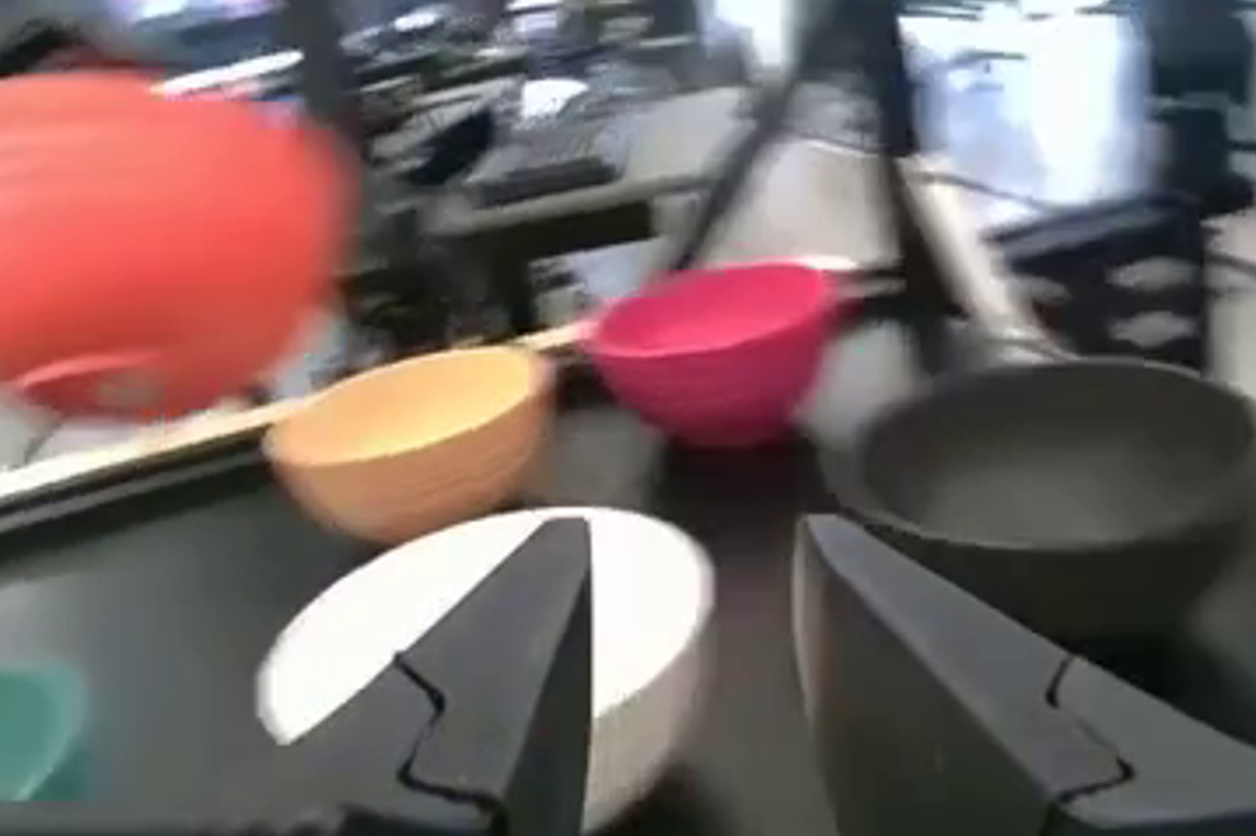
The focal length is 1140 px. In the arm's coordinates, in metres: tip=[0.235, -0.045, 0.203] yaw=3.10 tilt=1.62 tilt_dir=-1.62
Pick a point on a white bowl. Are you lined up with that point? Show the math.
White bowl: at (386, 606)
Spot straight below the gripper: below the picture
Offset right in the picture ≈ -0.119 m
Offset up in the picture ≈ 0.284 m
Picture right, in the arm's axes = (cos(yaw), sin(yaw)) = (cos(3.10), sin(3.10)) = (-0.999, 0.042)
Picture up, in the arm's axes = (-sin(yaw), cos(yaw)) = (-0.042, -0.999)
Move = offset right × picture right + offset up × picture up = -0.119 × (-0.999, 0.042) + 0.284 × (-0.042, -0.999) = (0.107, -0.289) m
Goal = tip + move = (0.235, -0.045) + (0.107, -0.289) = (0.342, -0.334) m
Length of the move = √(0.107² + (-0.289)²) = 0.308 m
Lined up (within 0.02 m)? 0.308 ≥ 0.02, so no
